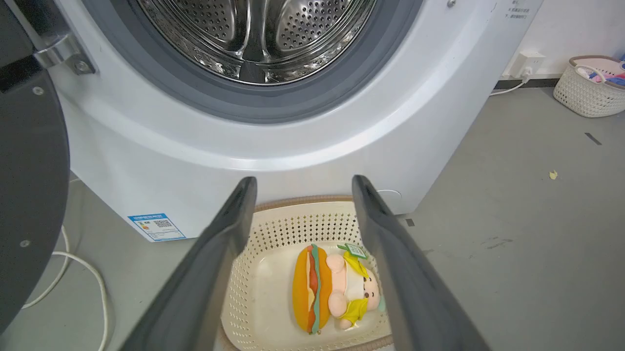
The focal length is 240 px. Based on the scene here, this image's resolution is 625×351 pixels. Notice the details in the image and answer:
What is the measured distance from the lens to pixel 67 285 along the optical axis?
0.488m

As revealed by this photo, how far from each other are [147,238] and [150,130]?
0.987ft

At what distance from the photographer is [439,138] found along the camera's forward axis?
1.253ft

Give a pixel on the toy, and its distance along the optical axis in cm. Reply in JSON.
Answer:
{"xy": [332, 288], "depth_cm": 41.7}

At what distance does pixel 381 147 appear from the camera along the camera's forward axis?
0.380 metres

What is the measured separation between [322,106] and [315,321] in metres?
0.341

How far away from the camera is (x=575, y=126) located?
33.28 inches

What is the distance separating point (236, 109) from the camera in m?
0.323

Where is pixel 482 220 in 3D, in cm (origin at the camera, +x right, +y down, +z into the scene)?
(43.7, 12.9, 59.4)

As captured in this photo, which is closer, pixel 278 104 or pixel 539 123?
pixel 278 104

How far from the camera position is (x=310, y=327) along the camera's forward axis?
0.390 m

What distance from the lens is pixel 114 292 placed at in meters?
0.484

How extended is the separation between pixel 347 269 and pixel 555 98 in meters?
1.210

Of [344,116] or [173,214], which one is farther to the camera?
[173,214]

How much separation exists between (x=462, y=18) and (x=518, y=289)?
552 millimetres

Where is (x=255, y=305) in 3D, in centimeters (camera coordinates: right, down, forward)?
(-10.6, 26.6, 46.2)

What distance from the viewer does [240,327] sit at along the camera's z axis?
15.68 inches

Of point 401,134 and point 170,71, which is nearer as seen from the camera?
point 170,71
